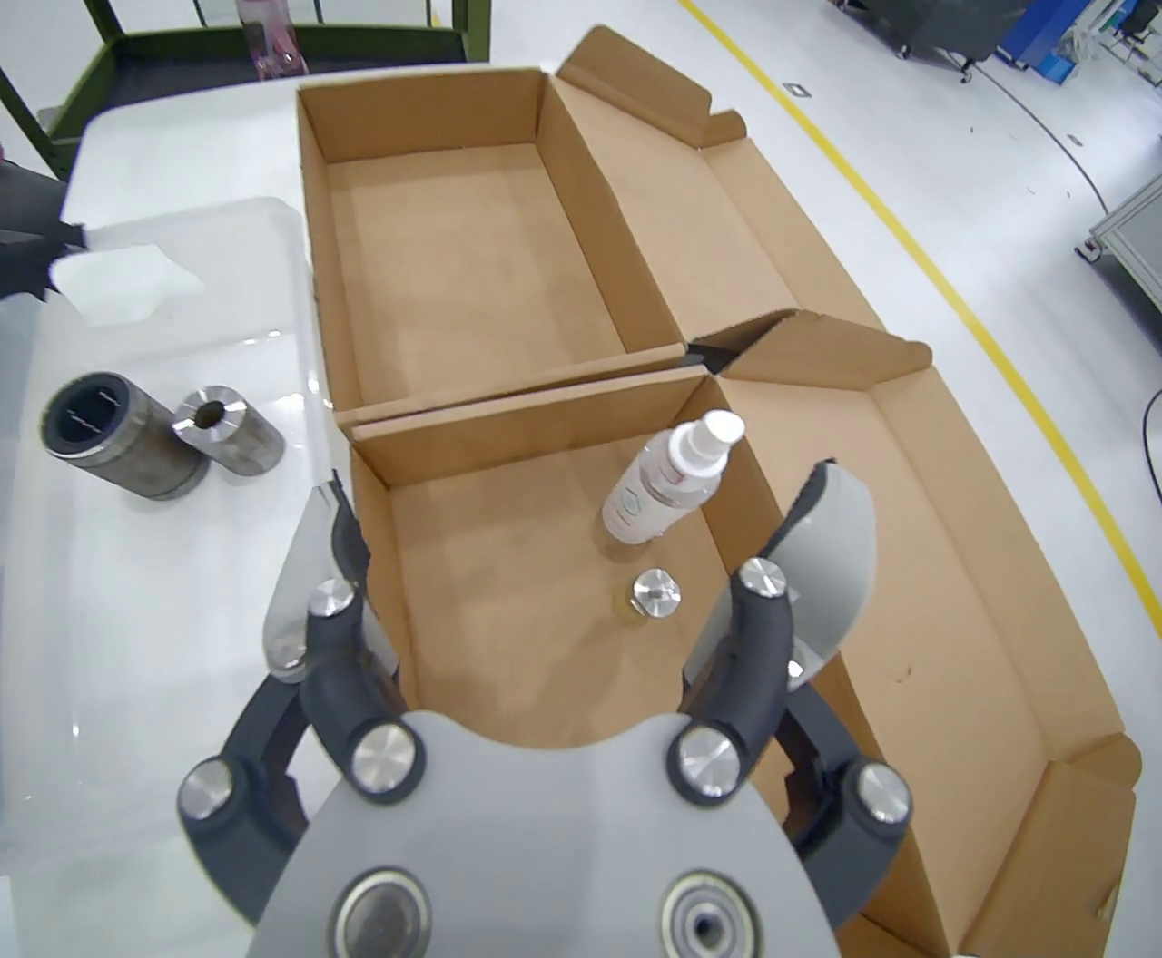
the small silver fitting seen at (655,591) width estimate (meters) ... 0.027
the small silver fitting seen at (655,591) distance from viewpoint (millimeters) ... 232
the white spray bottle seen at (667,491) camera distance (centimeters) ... 20.1
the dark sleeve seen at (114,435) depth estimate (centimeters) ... 21.0
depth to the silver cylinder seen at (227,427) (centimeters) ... 23.9
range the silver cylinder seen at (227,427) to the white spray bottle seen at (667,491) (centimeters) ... 24.2
